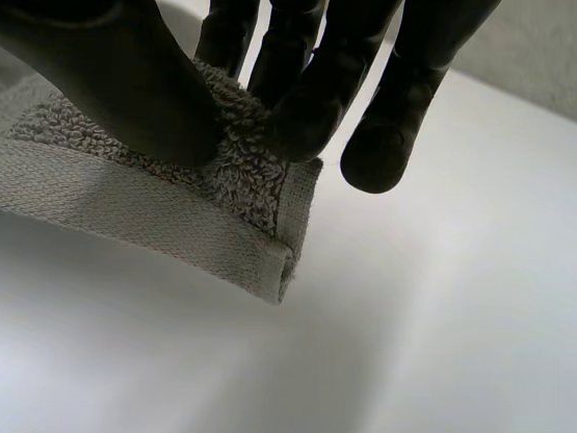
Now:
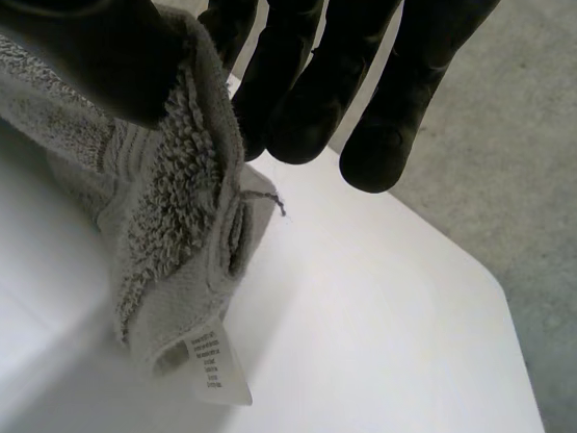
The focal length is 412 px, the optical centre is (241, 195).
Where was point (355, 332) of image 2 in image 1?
[565, 274]
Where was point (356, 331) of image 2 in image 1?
[566, 273]
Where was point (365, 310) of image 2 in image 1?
[573, 251]
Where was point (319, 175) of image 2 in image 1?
[483, 115]
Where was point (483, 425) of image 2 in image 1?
out of view
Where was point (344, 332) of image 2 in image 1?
[552, 274]
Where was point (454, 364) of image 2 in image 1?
out of view
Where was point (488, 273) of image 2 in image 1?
out of view
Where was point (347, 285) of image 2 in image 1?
[544, 226]
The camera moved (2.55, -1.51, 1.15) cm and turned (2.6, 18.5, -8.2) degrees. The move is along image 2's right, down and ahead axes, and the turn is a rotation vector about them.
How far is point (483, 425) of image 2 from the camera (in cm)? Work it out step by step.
Same point in image 1: out of view, so can't triangulate
Depth by eye ≈ 34.0 cm
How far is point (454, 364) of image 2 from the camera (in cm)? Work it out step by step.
Same point in image 1: out of view, so can't triangulate
Depth by eye ≈ 38.2 cm
